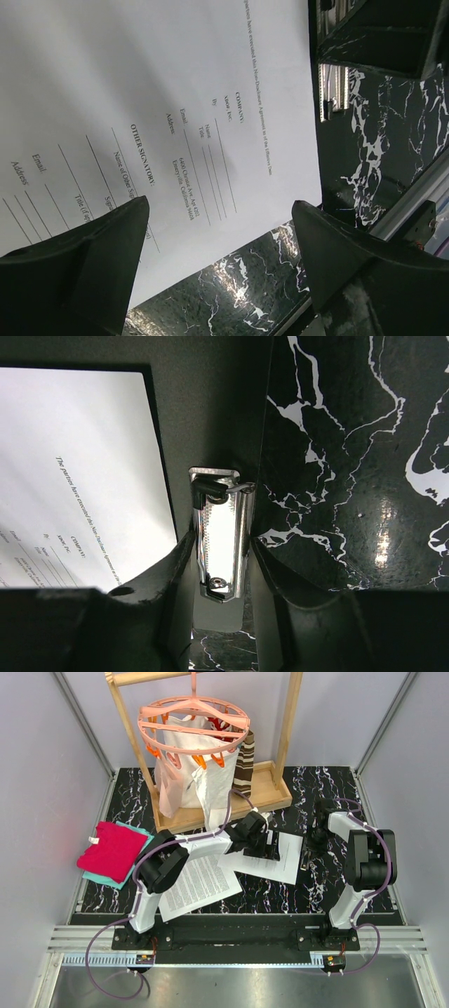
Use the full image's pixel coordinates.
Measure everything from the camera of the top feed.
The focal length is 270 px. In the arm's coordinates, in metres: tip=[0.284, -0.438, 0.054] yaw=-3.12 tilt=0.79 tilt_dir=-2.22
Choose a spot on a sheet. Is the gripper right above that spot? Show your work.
Sheet: at (175, 105)
Spot straight below the gripper: (192, 186)
Error right in the image ≈ -0.011 m
Error up in the image ≈ 0.052 m
Image right, in the arm's axes = (cos(yaw), sin(yaw)) = (cos(-3.12), sin(-3.12)) = (-1.000, -0.022)
Image up, in the arm's axes = (-sin(yaw), cos(yaw)) = (0.022, -1.000)
Move = error right · image right + error up · image up = -0.011 · (-1.000, -0.022) + 0.052 · (0.022, -1.000) = (0.012, -0.052) m
Goal = tip + move = (0.284, -0.438) + (0.012, -0.052) = (0.296, -0.490) m
Distance to move = √(0.012² + (-0.052)²) = 0.053 m
Lined up (within 0.02 m)? 0.053 ≥ 0.02, so no
